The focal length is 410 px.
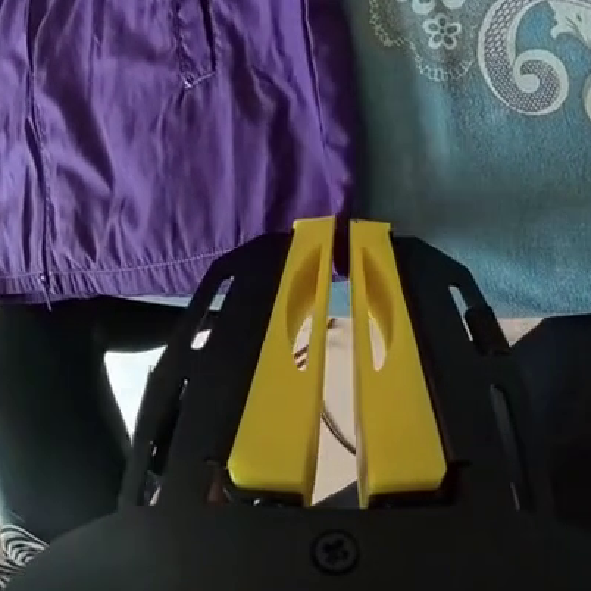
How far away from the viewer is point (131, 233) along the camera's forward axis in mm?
325

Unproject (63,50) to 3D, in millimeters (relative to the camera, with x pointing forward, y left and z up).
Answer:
(349, 252, 246)

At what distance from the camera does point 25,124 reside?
0.408m

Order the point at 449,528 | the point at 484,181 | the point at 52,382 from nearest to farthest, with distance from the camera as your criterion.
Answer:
the point at 449,528, the point at 484,181, the point at 52,382

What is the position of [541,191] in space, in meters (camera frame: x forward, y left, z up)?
(0.173, -0.120, 0.048)

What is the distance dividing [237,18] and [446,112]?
160mm

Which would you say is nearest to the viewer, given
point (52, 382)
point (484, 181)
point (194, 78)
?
point (484, 181)

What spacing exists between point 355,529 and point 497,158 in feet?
0.615

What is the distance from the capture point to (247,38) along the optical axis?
0.237 metres

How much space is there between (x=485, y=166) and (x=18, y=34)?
1.938ft

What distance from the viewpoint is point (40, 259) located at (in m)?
0.424

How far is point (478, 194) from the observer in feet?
0.625

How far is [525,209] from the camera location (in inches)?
7.09

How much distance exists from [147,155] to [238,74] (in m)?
0.104

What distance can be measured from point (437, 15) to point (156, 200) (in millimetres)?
234

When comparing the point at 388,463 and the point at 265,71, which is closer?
the point at 388,463

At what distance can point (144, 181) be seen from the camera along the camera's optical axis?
1.017 ft

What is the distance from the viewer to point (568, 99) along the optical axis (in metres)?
0.156

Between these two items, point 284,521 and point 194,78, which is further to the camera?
point 194,78

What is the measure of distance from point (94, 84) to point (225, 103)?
0.176m

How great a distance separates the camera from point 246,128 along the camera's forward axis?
9.86 inches

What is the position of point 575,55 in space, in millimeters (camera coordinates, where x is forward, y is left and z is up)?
(148, -136, 114)

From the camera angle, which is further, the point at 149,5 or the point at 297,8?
the point at 149,5
